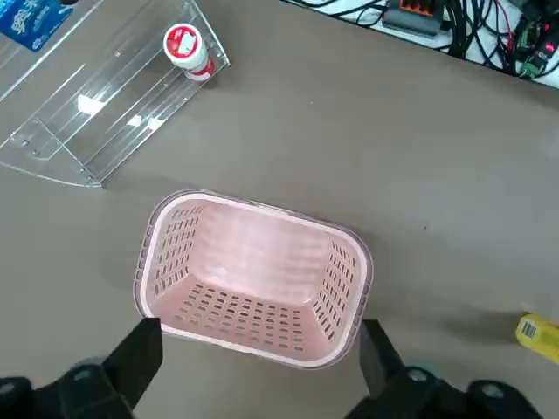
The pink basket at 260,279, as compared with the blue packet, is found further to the right in the image.
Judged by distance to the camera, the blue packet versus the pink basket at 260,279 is closer.
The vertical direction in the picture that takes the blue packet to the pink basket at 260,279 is down.
